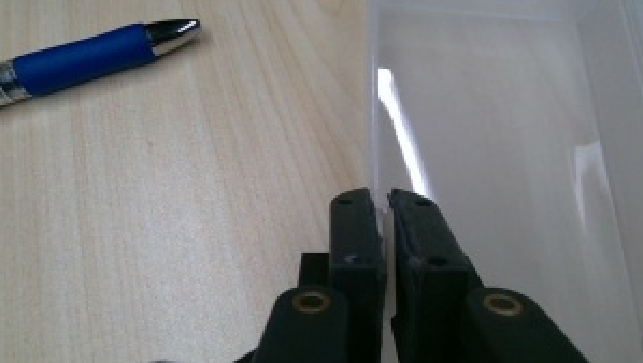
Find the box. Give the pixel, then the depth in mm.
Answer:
(523, 129), 133 mm

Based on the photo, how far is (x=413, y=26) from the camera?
5.82 inches

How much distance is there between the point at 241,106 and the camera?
0.142 metres

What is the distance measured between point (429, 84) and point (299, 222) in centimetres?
5.8

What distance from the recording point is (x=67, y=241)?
0.418 ft

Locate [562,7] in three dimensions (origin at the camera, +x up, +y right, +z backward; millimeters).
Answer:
(53, 73, -141)

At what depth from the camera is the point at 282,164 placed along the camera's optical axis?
13.3cm

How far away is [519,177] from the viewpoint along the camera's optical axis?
0.128m

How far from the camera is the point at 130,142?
139mm

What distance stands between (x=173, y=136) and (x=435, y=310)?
0.099m

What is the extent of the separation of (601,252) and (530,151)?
3.2 cm

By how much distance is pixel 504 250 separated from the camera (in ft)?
0.393

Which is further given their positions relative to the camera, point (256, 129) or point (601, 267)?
point (256, 129)

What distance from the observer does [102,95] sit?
0.146 meters

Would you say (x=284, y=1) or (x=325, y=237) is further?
(x=284, y=1)

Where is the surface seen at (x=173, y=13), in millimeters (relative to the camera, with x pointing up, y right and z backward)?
(56, -49, -158)

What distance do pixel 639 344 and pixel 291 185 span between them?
93mm

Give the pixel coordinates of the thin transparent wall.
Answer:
(377, 183)

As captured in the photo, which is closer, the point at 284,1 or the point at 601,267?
the point at 601,267
